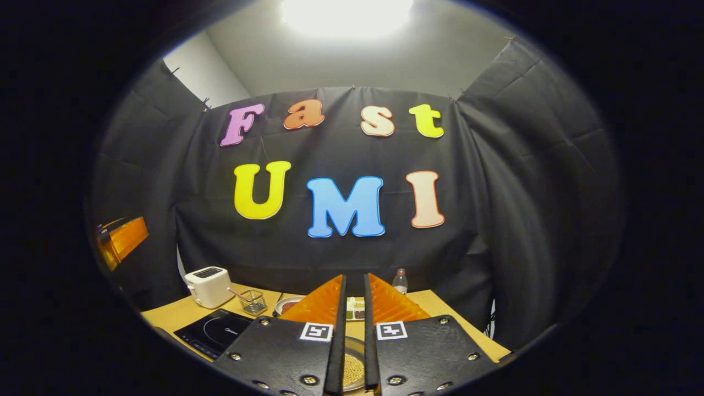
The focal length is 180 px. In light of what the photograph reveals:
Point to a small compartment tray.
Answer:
[356,308]

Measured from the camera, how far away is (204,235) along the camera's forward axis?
0.713 meters

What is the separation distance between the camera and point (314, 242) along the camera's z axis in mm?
775

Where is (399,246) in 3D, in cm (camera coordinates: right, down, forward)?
(21.0, 22.8, 76.9)

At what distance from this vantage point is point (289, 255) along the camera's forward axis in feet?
2.502

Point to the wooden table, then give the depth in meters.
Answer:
(434,308), 0.554 meters

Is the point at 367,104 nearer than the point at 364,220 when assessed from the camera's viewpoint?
No

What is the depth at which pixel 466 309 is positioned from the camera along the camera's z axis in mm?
631

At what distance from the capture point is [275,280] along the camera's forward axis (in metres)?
0.744

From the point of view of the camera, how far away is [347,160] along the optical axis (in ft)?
2.728

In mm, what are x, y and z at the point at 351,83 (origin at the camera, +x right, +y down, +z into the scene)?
(-20, -1936, 2000)

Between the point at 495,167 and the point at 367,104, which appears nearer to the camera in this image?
the point at 495,167

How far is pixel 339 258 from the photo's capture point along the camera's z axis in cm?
76.6

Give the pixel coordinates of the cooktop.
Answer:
[212,330]

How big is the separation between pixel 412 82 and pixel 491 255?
2410 millimetres

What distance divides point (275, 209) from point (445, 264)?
34.66 inches

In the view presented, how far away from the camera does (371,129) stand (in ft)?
2.822

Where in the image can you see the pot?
[353, 369]

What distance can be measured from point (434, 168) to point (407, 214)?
30.9 cm

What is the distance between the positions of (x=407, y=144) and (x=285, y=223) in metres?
0.750

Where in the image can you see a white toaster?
[208, 286]

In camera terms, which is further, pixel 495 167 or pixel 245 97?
pixel 245 97

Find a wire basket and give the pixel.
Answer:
(253,301)
